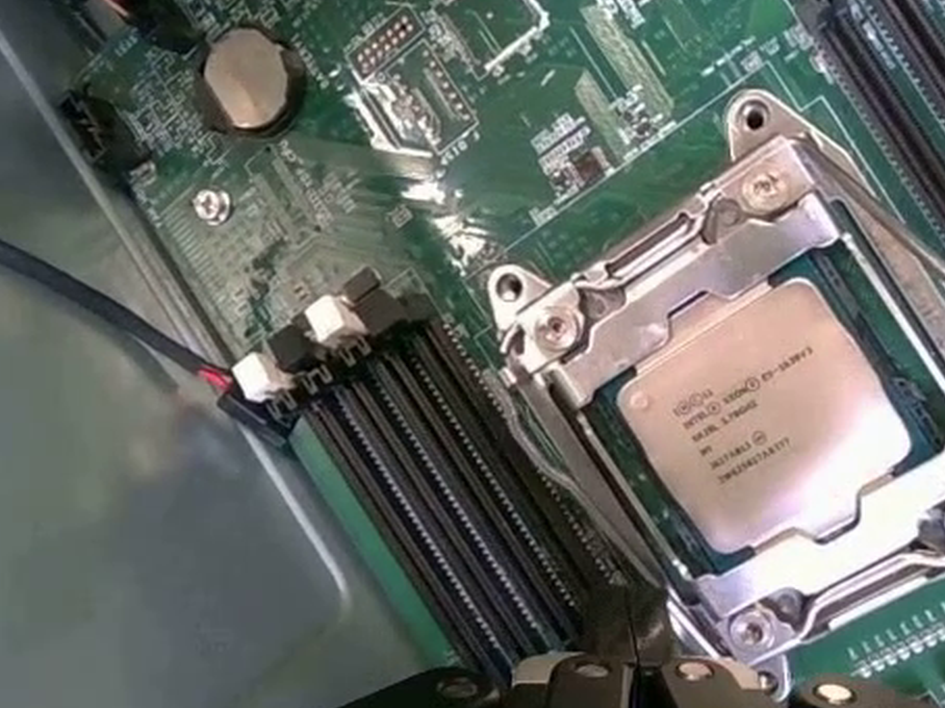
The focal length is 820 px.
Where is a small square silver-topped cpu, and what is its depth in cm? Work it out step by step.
Location: (762, 419)
Edges: (705, 323), (830, 529)
Span in pixels = √((830 - 705)² + (529 - 323)²) = 241 px
True span ≈ 4.5 cm
Distance = focal length · true span / span in pixels = 820 · 4.5 / 241 = 15.3 cm
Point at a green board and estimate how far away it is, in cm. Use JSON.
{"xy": [517, 92], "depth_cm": 16.1}
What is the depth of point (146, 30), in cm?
16.4
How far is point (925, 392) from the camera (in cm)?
14.7
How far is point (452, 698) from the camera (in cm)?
10.4
